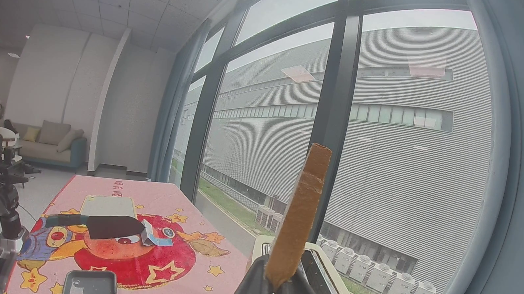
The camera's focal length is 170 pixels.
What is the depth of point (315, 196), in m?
0.08
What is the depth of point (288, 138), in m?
0.90
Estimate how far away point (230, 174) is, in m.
1.26
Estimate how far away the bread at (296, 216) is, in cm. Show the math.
Physical size ≈ 1.3 cm
Edges: (284, 212), (312, 223)
Apparent size = √((312 − 284)² + (223 − 212)²) = 30 px
Depth = focal length × physical size ÷ apparent size = 170 × 1.3 ÷ 30 = 7.4 cm
